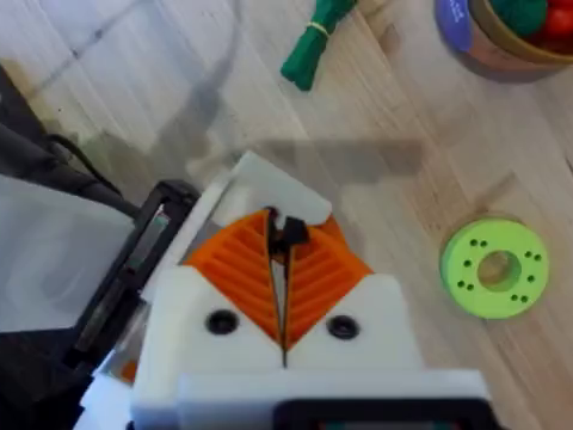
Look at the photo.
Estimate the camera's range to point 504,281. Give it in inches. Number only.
15.7
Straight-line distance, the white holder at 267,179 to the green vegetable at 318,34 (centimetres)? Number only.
19.0
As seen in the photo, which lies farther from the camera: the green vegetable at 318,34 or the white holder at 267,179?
green vegetable
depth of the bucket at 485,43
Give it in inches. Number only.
12.3
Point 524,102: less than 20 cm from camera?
Nope
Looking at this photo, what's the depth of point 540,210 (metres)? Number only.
0.396
